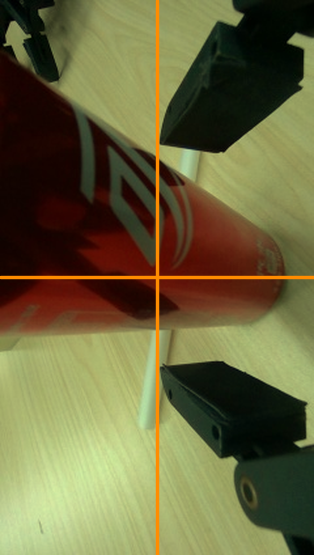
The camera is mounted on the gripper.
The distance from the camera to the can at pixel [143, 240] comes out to 6 cm.
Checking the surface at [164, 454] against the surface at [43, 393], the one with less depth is the surface at [164, 454].
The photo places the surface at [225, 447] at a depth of 6 cm.
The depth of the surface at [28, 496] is 27 cm.
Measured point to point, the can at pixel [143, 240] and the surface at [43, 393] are 27 cm apart.
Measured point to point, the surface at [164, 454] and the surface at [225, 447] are 14 cm apart.
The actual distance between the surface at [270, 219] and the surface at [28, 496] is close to 33 cm.
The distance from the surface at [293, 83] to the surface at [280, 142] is 10 cm.
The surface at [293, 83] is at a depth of 7 cm.
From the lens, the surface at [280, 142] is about 15 cm away.
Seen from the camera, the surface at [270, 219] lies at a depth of 15 cm.
